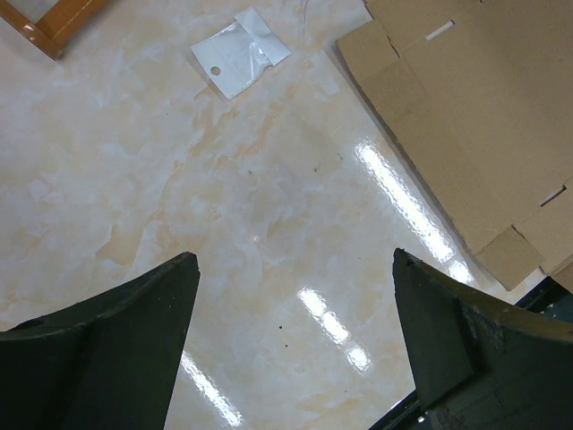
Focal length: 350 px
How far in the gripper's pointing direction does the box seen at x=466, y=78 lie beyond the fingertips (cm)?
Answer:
20.6 centimeters.
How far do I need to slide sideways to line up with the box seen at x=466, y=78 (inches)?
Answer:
Right: 5.9 inches.
